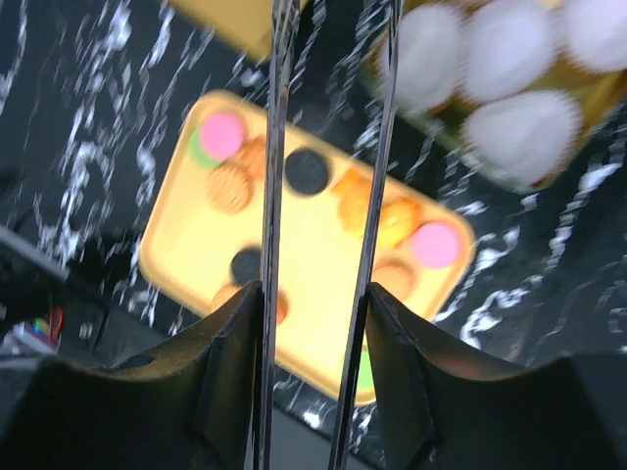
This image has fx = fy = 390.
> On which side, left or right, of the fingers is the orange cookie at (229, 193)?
left
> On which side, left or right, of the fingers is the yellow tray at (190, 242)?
left
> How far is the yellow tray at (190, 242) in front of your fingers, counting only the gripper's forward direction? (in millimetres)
about 189 mm
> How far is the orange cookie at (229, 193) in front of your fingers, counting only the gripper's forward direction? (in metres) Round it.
about 0.21 m
